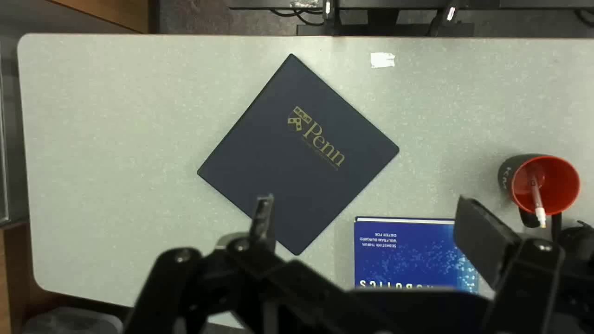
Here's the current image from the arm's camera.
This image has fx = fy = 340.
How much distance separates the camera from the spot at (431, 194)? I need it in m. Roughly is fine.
0.62
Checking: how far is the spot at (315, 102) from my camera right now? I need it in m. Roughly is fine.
0.62
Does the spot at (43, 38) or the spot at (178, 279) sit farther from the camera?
spot at (43, 38)
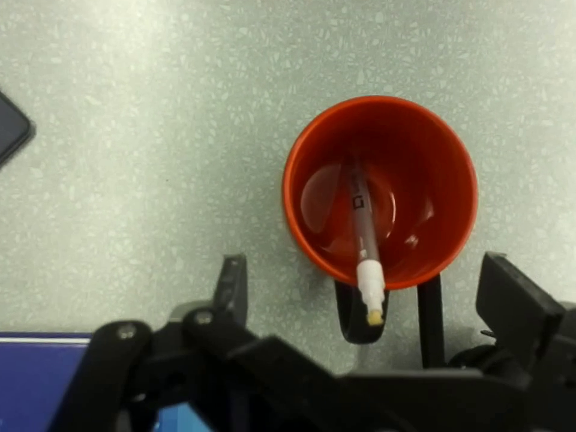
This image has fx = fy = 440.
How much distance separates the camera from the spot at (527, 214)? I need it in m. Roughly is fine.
0.29
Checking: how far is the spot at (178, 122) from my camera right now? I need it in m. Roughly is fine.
0.28
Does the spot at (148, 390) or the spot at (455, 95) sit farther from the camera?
spot at (455, 95)
